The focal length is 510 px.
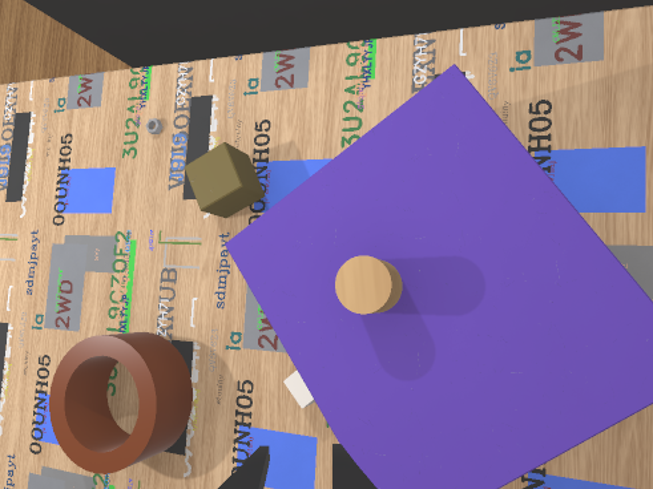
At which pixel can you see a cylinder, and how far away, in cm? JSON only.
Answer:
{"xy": [367, 285], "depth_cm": 27.0}

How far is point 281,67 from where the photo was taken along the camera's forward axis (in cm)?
44.0

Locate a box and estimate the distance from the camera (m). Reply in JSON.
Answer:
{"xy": [471, 314], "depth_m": 0.278}

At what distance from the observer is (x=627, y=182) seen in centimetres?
34.0

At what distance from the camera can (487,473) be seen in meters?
0.267

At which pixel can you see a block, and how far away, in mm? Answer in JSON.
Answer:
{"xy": [224, 181], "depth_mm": 399}

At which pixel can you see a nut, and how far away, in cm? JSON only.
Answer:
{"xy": [152, 124], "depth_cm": 47.7}

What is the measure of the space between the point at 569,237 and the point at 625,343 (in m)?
0.059

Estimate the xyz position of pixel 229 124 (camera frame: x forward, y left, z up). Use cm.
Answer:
(45.2, 8.7, 10.7)

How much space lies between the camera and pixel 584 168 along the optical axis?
1.149ft

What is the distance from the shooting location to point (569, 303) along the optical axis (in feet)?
0.861

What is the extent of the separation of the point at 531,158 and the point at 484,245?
0.174ft

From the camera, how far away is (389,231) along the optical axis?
0.299m

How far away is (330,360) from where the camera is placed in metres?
0.303

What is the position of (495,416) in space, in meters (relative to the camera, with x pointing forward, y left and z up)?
(0.269, -0.090, -0.091)

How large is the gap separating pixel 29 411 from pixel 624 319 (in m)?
0.517

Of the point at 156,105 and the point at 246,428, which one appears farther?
the point at 156,105

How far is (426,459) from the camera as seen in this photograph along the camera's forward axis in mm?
278

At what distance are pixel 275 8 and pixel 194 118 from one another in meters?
0.564
